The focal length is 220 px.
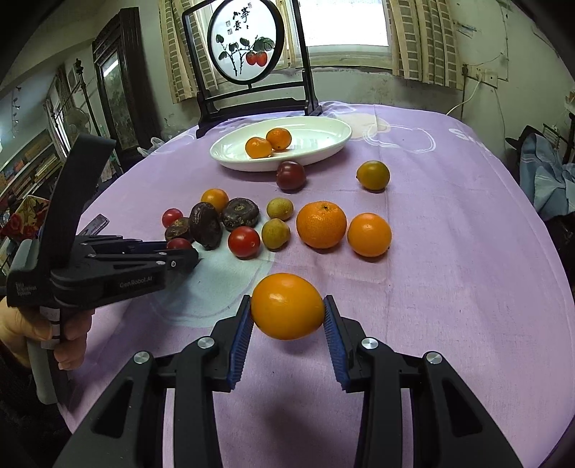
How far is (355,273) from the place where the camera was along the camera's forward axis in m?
0.179

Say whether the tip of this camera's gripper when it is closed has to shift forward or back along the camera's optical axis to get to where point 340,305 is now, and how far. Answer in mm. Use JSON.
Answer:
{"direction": "forward", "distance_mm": 32}

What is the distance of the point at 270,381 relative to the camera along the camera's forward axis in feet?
0.416

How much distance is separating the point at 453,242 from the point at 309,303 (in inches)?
6.77

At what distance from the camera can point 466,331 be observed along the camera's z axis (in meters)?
0.117

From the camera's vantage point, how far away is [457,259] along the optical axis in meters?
0.161

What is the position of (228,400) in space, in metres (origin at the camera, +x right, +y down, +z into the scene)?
(-0.040, 0.105, 0.119)

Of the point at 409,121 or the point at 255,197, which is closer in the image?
the point at 255,197

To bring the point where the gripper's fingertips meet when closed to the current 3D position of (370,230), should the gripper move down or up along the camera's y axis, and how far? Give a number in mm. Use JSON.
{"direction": "up", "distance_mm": 49}

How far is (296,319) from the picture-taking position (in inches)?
3.92

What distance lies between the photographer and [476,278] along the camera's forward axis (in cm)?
14.3

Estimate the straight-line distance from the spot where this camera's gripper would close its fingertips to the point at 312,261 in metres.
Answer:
0.072

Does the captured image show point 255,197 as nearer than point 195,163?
Yes

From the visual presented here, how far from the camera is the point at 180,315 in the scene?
6.74 inches

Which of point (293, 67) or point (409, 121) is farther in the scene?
point (293, 67)

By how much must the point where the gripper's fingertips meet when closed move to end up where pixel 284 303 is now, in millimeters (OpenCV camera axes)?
(-3, -9, -28)

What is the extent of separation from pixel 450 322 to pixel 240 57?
2.291ft

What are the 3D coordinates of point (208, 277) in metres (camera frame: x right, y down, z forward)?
(-0.076, 0.030, 0.199)

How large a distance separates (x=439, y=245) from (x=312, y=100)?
1.606 ft

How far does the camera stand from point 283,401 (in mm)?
116

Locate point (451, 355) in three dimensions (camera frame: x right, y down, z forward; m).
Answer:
(0.114, 0.077, 0.109)

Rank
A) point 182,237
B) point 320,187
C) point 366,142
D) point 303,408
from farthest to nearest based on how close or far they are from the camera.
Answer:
point 366,142, point 320,187, point 182,237, point 303,408

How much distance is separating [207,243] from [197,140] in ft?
1.495

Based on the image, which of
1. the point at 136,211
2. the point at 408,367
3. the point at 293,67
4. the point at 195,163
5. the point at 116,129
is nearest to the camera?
the point at 408,367

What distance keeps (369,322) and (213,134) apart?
23.33 inches

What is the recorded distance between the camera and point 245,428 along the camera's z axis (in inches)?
4.09

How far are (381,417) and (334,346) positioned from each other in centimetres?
4.6
